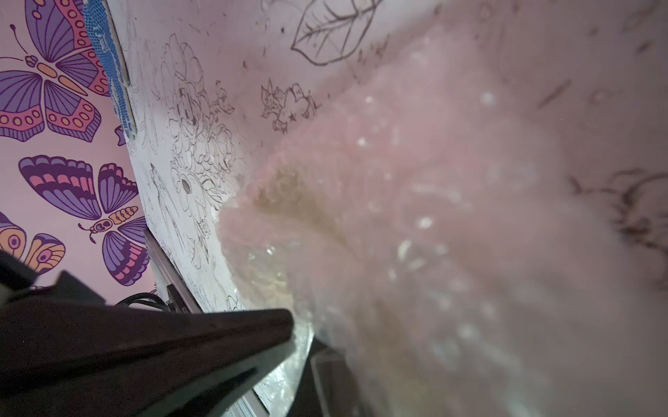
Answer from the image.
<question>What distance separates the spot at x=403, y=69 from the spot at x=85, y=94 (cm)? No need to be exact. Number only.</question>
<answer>64</answer>
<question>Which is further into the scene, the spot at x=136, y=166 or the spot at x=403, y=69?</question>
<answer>spot at x=136, y=166</answer>
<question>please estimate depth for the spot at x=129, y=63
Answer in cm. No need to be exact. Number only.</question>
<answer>29</answer>
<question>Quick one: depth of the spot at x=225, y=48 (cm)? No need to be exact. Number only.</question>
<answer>13</answer>
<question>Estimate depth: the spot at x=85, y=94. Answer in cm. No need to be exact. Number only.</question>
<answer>45</answer>
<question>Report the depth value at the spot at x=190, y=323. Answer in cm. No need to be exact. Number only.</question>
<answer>7</answer>
